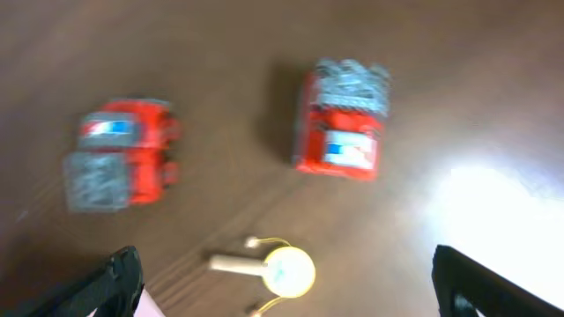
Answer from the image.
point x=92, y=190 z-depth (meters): 0.223
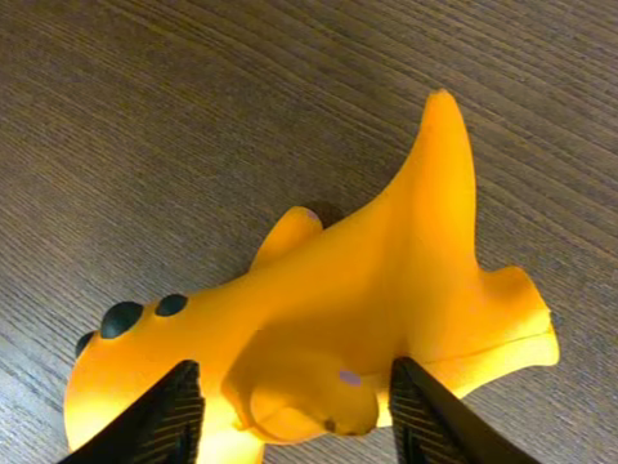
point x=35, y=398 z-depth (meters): 0.180
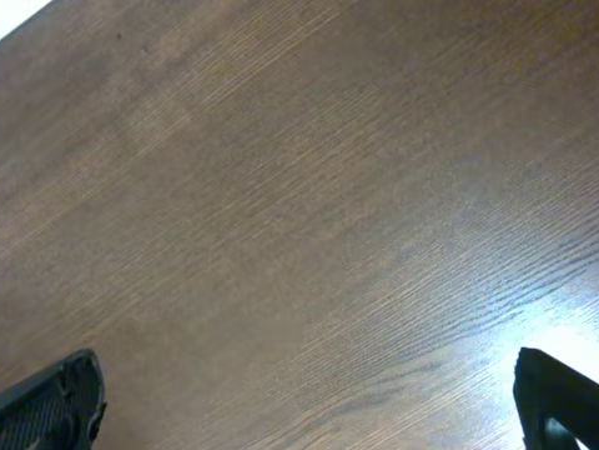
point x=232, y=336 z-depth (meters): 0.330
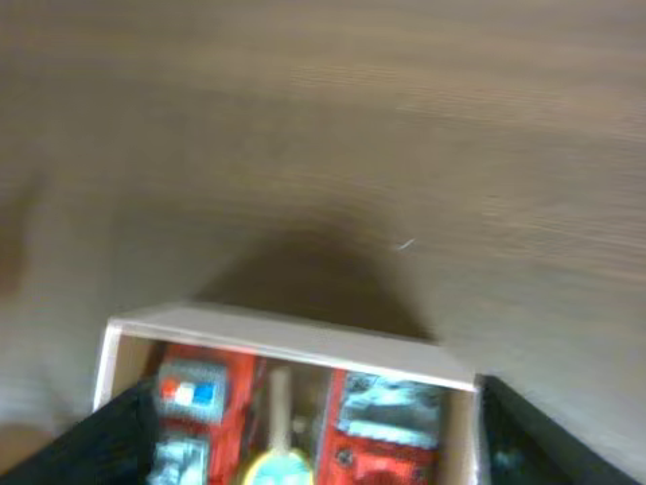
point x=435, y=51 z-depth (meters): 0.319
